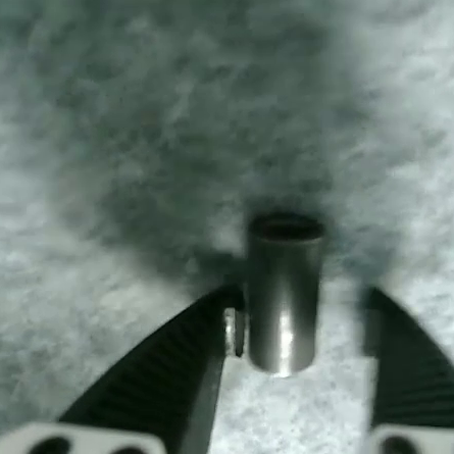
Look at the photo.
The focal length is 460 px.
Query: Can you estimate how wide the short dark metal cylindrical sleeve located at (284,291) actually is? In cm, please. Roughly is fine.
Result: around 2 cm
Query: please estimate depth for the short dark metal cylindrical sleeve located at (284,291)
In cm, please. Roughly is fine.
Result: around 10 cm
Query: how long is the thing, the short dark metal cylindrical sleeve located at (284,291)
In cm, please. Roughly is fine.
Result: around 4 cm
